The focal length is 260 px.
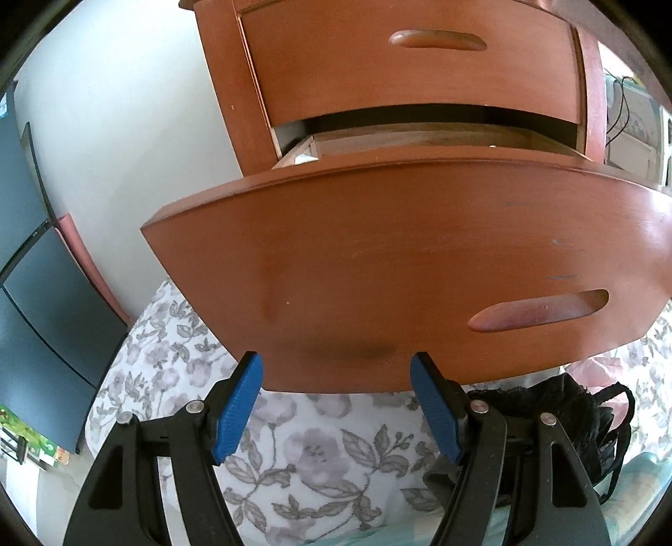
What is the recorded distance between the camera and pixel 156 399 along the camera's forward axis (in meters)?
0.313

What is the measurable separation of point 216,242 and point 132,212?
3.344ft

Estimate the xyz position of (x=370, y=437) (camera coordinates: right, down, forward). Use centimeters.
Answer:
(3.7, 15.6, 23.5)

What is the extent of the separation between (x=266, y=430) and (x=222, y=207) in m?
0.273

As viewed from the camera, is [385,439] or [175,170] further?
[175,170]

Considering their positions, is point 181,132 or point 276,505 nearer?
point 276,505

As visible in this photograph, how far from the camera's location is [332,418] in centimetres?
25.9

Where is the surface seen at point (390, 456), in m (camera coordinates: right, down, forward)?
(0.056, 0.169, 0.215)

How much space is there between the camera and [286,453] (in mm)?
237

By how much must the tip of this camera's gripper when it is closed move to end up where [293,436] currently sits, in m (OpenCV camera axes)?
(-0.046, 0.130, 0.120)

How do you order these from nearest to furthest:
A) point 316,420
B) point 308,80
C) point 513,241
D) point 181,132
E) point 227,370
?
1. point 513,241
2. point 308,80
3. point 316,420
4. point 227,370
5. point 181,132

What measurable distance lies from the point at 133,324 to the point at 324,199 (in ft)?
5.472

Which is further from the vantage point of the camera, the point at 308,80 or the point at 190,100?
the point at 190,100

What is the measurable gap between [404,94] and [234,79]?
0.536 ft

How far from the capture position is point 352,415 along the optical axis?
10.11 inches

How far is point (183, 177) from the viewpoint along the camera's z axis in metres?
0.636

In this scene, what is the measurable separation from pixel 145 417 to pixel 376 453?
1.163ft

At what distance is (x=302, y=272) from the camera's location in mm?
86

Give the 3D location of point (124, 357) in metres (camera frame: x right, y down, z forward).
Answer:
(-0.446, 0.145, 0.395)

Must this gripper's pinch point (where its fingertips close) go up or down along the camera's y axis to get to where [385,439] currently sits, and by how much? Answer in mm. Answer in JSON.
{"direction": "down", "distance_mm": 121}

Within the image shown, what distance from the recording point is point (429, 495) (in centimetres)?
17.6

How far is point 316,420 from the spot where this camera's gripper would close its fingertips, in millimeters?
173

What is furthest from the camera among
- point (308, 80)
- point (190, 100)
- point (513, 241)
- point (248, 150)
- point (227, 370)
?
point (190, 100)

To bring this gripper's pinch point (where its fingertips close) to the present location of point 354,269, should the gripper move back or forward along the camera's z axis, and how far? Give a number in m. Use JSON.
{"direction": "back", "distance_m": 0.049}

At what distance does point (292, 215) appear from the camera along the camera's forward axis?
0.227 ft

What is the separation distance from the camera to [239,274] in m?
0.090

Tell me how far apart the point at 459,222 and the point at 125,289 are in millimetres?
1553
